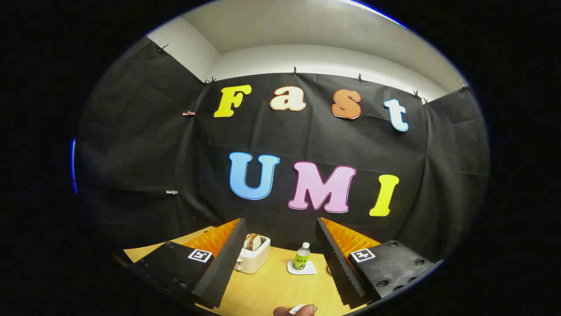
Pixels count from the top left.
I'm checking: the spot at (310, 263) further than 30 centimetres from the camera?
Yes
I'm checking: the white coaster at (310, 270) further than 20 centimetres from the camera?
Yes
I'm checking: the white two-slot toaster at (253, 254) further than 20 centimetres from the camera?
Yes
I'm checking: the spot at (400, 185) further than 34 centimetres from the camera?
Yes
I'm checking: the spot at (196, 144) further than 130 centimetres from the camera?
No
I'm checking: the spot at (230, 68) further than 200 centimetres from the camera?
No
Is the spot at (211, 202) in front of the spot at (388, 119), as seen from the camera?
No
